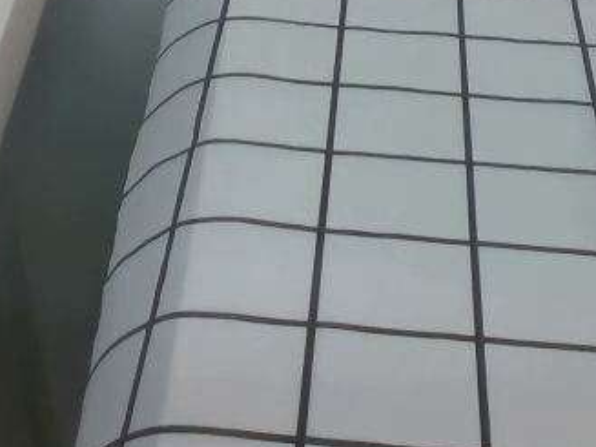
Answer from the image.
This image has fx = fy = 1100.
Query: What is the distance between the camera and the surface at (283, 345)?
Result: 34.3 cm
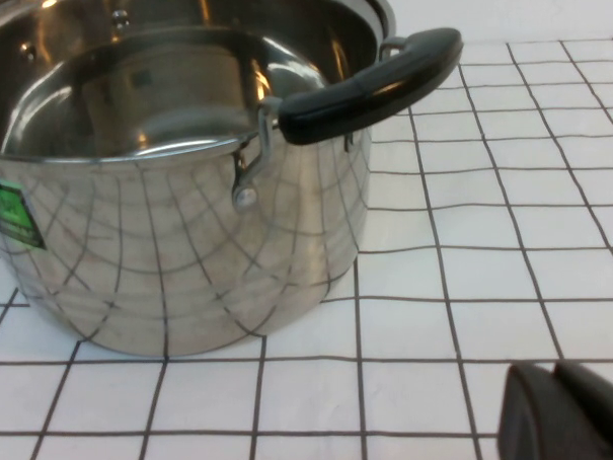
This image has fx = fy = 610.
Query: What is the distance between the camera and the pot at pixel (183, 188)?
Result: 23.8 cm
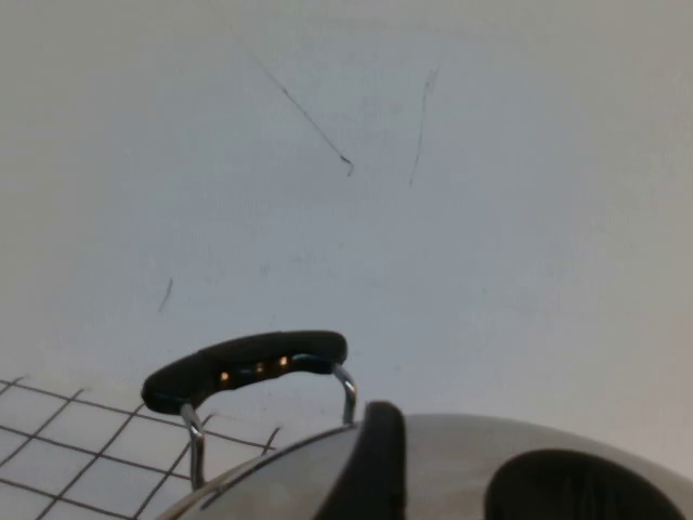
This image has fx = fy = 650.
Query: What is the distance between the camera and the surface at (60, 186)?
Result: 43.3 cm
